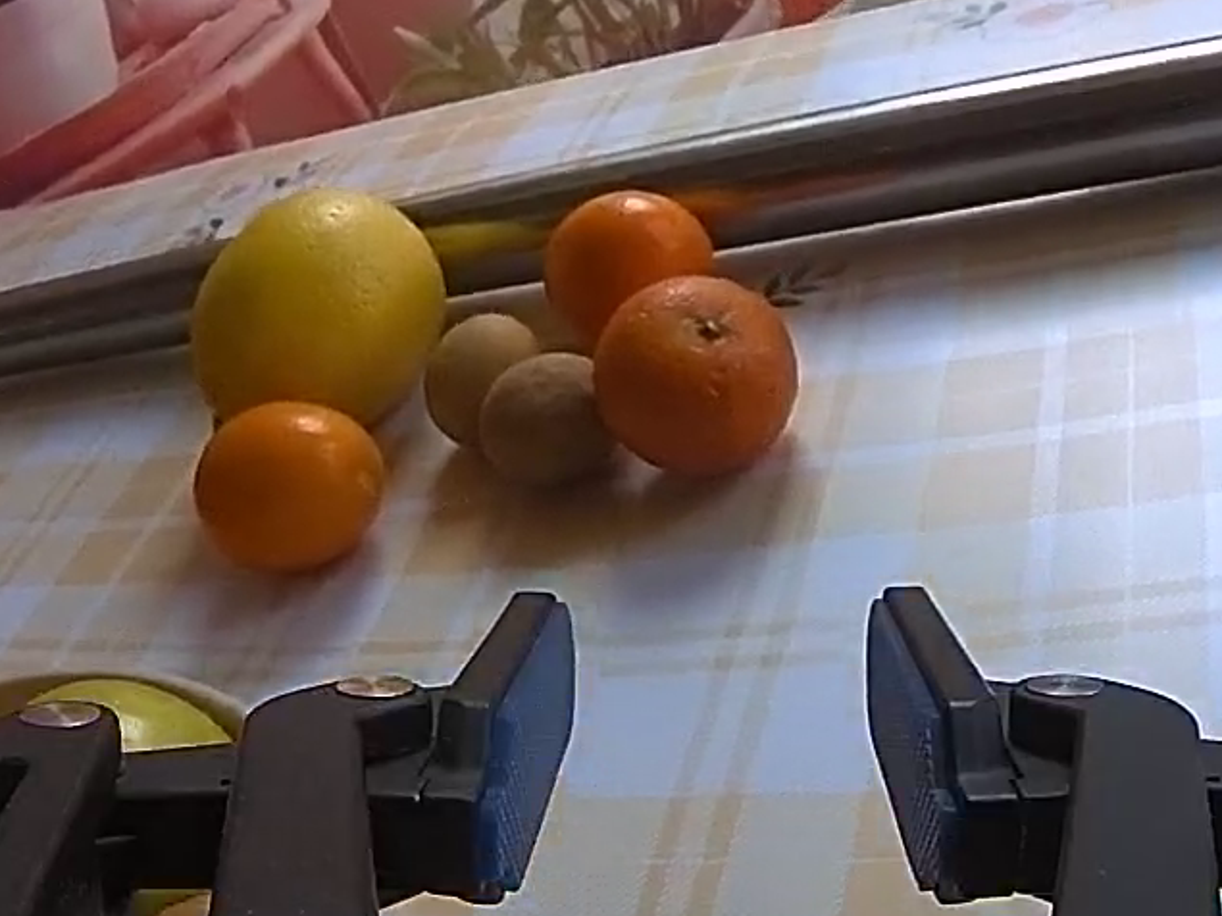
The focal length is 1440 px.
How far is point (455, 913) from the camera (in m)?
0.200
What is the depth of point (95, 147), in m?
0.831
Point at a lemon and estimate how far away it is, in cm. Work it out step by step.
Pixel: (326, 299)
Endpoints: (197, 301), (446, 311)
Apparent size = √((446 − 197)² + (311 − 301)²) = 249 px
Real size ≈ 5.7 cm
Depth = focal length × real size ÷ apparent size = 1440 × 5.7 ÷ 249 = 33.0 cm
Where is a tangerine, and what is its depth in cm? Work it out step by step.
Pixel: (614, 247)
Endpoints: (550, 297), (688, 210)
Apparent size = √((688 − 550)² + (297 − 210)²) = 163 px
Real size ≈ 3.5 cm
Depth = focal length × real size ÷ apparent size = 1440 × 3.5 ÷ 163 = 30.9 cm
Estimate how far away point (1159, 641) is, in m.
0.200
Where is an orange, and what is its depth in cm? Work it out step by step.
Pixel: (689, 368)
Endpoints: (595, 376), (797, 376)
Apparent size = 797 − 595 = 202 px
Real size ≈ 3.7 cm
Depth = focal length × real size ÷ apparent size = 1440 × 3.7 ÷ 202 = 26.4 cm
